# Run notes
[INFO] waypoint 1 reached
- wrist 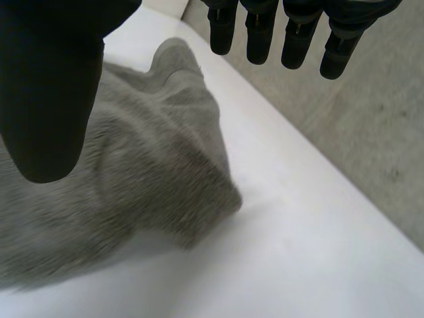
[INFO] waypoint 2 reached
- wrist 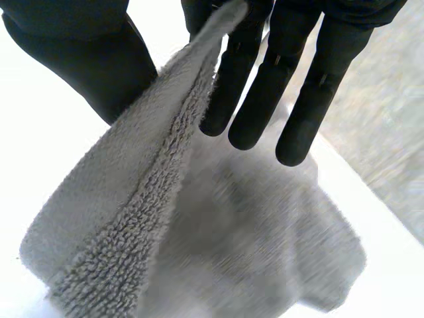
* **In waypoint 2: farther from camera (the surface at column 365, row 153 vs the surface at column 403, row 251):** The surface at column 365, row 153.
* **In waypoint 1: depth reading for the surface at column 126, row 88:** 339 mm.
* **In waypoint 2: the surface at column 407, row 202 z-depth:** 573 mm.
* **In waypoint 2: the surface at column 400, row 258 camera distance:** 421 mm.
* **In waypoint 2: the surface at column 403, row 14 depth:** 611 mm.
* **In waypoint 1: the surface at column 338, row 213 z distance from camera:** 428 mm.
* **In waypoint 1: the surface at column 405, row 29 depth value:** 489 mm.
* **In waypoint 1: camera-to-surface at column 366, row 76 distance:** 538 mm.
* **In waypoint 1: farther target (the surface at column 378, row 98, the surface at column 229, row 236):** The surface at column 378, row 98.
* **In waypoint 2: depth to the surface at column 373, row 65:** 647 mm.
